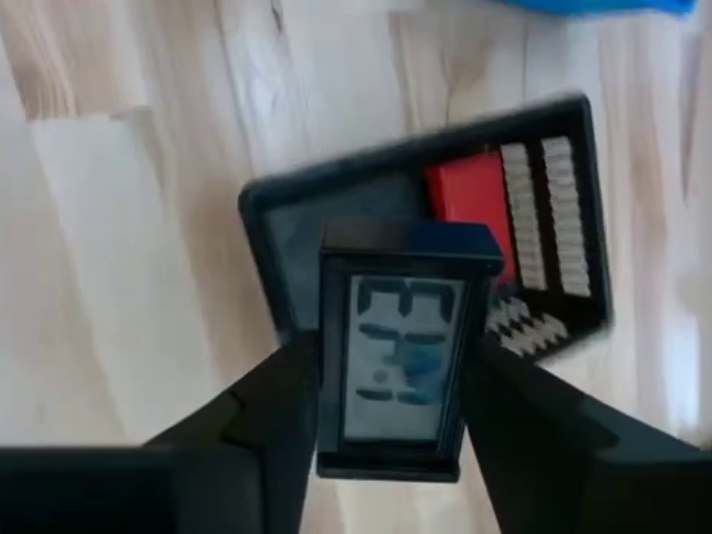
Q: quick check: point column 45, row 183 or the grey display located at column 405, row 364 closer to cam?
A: The grey display located at column 405, row 364.
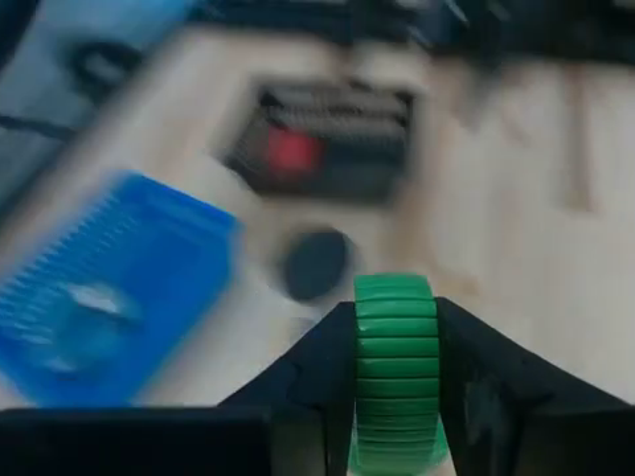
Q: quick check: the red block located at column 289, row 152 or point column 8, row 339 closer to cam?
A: Point column 8, row 339.
